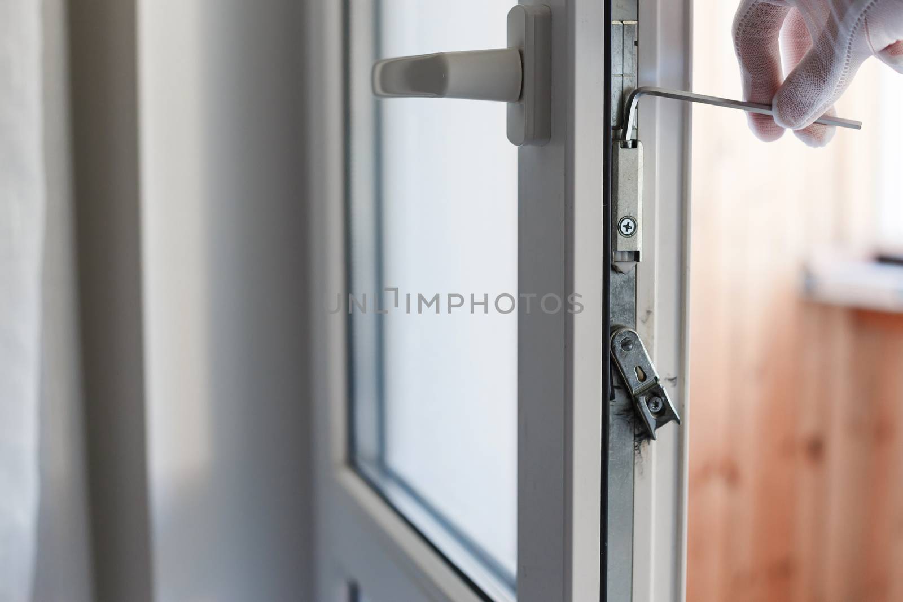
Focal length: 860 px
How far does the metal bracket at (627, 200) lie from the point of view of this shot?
~0.432 meters
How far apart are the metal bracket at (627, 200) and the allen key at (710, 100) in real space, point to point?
~0.062 meters
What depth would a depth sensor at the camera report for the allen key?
~0.401 meters
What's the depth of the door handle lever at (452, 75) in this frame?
~0.425 meters
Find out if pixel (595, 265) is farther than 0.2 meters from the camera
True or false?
True
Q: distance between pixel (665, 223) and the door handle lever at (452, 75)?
~0.131 meters
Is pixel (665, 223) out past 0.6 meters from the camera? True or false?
False
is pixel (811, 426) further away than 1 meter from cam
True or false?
False
